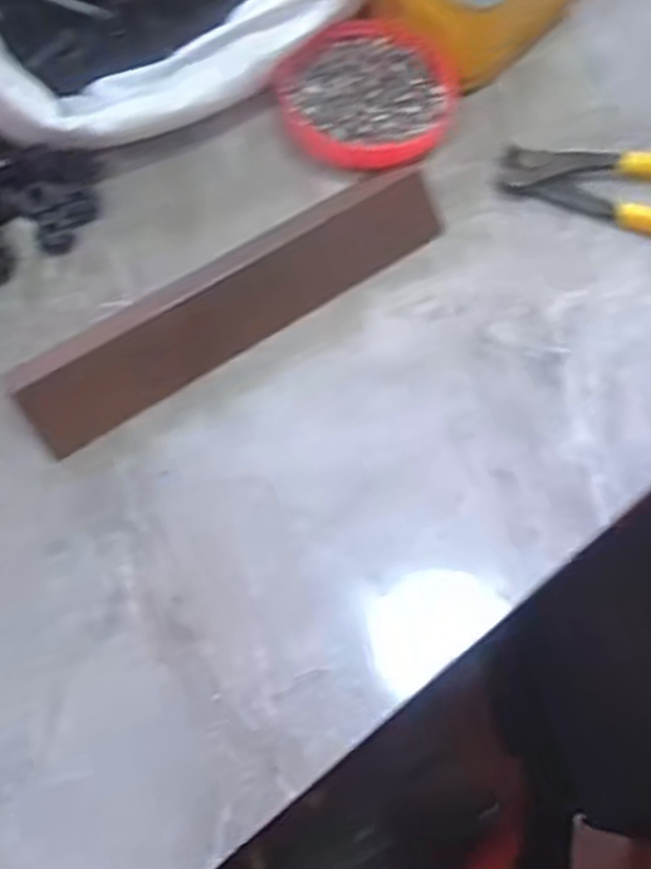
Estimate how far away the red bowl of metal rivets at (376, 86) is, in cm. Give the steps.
Edge pixels: (272, 90), (457, 90)
Real span ≈ 9.9 cm
Span in pixels = 457 - 272 = 185 px
Focal length ≈ 880 px
Distance = focal length × real span / span in pixels = 880 × 9.9 / 185 = 47.1 cm
